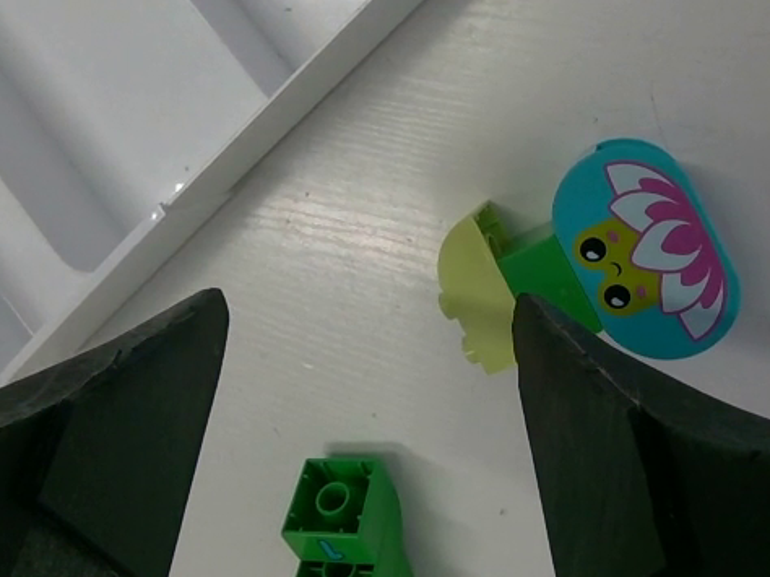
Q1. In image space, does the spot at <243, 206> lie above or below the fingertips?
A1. above

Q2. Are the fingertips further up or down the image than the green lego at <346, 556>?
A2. up

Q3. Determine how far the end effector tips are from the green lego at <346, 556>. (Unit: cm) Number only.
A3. 12.7

